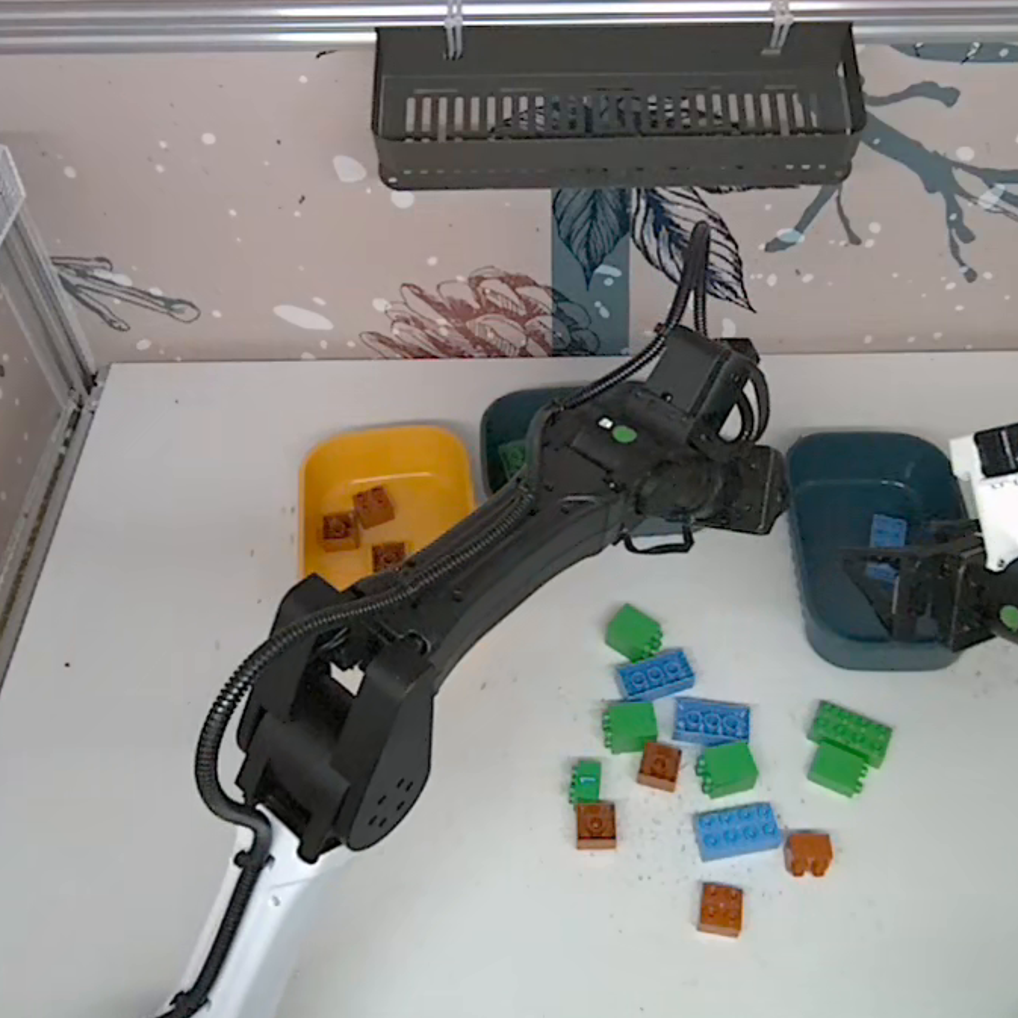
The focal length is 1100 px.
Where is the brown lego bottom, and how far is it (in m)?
(722, 908), 0.839 m
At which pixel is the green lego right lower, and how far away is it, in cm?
(832, 766), 93.2 cm
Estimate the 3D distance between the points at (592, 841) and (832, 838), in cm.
19.2
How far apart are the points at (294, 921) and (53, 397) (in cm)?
85.4
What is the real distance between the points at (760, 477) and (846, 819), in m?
0.31
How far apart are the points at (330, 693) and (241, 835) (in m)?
0.09
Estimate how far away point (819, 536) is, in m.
1.09
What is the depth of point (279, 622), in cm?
57.9
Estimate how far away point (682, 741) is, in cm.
94.6
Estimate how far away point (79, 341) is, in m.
1.26
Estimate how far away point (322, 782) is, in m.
0.57
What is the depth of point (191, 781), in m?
0.50
